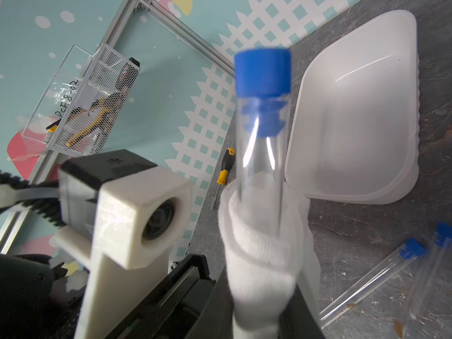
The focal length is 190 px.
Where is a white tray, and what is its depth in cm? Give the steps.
Pixel: (353, 153)
Edges: (296, 105), (418, 107)
Apparent size = sqrt((418 - 296)^2 + (107 - 105)^2) = 122 px
Physical size: about 17.5 cm
Depth = focal length * physical size / apparent size = 190 * 17.5 / 122 = 27.3 cm
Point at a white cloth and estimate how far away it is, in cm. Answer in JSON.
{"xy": [281, 267], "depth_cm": 6.4}
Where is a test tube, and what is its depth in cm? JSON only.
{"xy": [411, 250], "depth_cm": 19.6}
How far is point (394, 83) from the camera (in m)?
0.280
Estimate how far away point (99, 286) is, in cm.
8.2
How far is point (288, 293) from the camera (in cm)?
6.4
